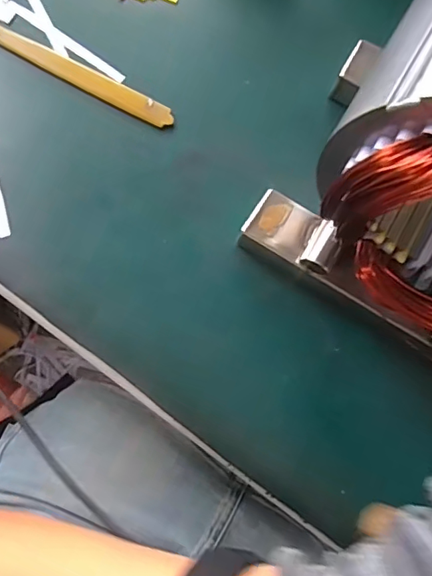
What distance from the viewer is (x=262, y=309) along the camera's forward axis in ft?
1.118

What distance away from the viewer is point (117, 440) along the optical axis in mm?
468

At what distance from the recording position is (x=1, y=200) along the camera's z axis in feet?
1.097

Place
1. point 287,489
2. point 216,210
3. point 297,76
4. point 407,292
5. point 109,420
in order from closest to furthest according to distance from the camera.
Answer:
point 407,292 → point 287,489 → point 216,210 → point 297,76 → point 109,420

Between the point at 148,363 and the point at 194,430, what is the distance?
52 mm

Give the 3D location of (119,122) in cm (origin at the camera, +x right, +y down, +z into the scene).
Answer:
(-7.1, -12.0, 35.6)

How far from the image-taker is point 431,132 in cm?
19.8

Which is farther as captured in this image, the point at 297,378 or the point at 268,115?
the point at 268,115

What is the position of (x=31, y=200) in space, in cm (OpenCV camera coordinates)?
(-13.1, -6.1, 33.8)

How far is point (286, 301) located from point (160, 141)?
147mm

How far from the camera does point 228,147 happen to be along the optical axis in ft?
1.181

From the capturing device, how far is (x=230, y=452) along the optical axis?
317mm

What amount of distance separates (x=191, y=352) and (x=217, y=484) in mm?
213

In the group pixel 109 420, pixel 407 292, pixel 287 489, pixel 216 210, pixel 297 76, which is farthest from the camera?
pixel 109 420

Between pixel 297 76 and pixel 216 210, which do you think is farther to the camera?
pixel 297 76

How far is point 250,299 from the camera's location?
1.114ft

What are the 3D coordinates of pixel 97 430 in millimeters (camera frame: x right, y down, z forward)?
(-116, 139, 467)

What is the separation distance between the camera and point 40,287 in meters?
0.323

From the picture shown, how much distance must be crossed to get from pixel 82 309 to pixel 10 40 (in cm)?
21.3

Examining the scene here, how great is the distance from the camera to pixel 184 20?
15.14 inches

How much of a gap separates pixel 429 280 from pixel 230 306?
12.2cm

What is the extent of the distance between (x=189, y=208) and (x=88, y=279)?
0.086m

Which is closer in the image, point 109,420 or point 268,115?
point 268,115
